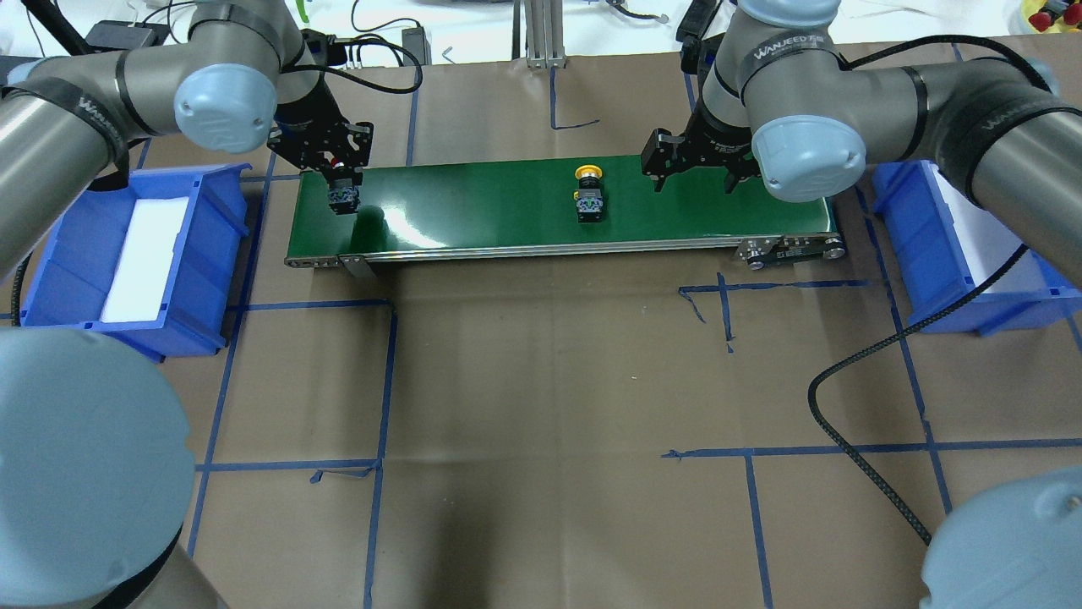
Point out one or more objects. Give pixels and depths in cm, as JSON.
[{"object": "aluminium frame post", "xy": [544, 25], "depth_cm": 98.6}, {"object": "yellow plate of buttons", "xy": [1044, 16], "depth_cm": 112.6}]
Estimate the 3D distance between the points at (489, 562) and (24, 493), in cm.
59.4
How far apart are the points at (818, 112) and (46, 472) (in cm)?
49.7
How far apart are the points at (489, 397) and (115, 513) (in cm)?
58.5
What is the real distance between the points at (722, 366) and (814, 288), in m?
0.189
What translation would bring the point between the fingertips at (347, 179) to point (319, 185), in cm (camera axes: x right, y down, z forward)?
-6.5, -0.6, 7.1
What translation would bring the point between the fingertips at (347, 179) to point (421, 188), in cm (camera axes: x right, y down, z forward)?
9.2, -0.1, 6.4
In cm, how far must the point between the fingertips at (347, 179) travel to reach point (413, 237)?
12.1
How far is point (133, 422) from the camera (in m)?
0.273
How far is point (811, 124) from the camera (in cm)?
44.0
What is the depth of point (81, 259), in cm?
85.3
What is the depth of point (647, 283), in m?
0.885
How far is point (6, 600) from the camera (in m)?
0.224
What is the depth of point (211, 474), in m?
0.801
